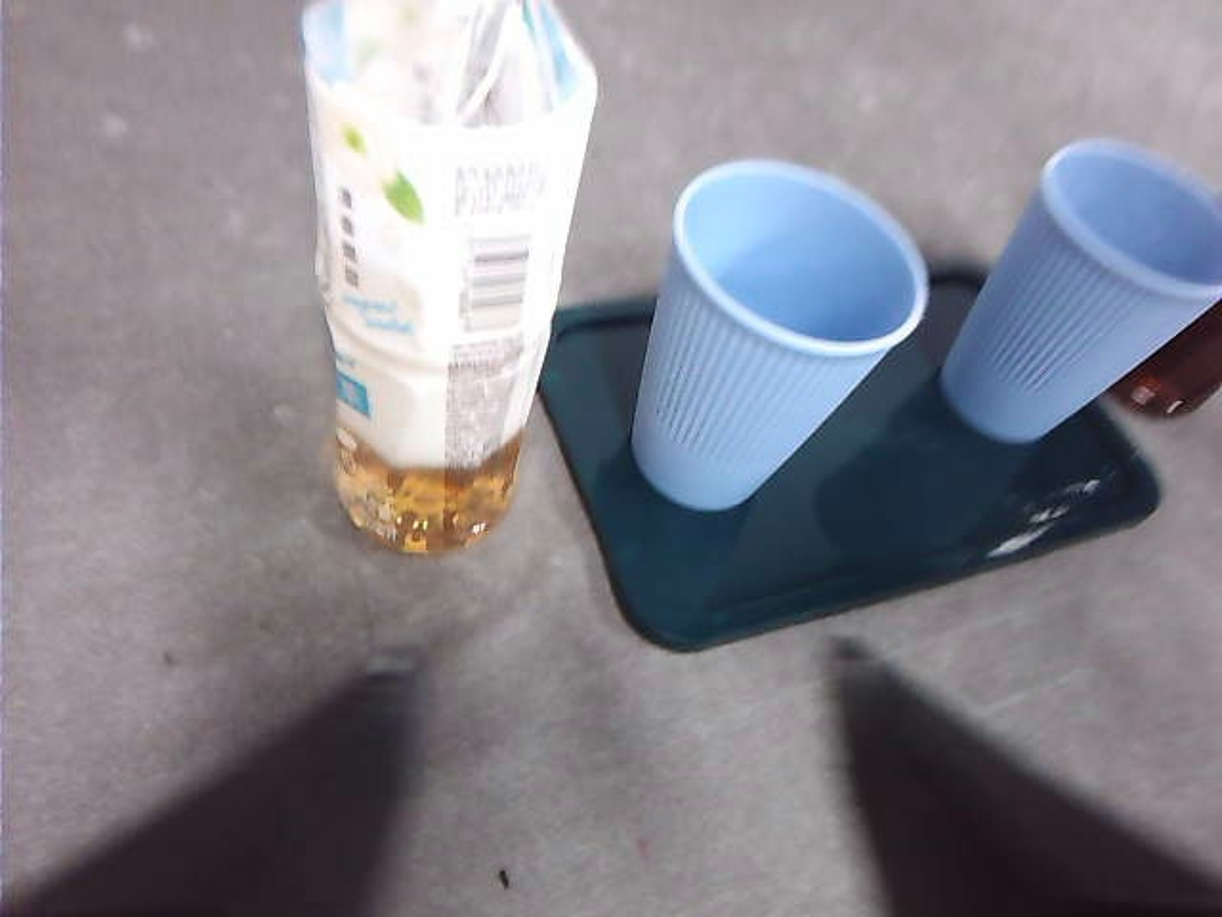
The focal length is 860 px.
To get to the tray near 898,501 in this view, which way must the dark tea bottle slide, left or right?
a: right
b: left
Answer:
b
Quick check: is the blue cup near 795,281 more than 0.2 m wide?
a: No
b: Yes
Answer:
a
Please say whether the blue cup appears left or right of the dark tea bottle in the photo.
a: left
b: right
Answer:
a
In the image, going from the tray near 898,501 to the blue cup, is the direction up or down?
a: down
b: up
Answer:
b
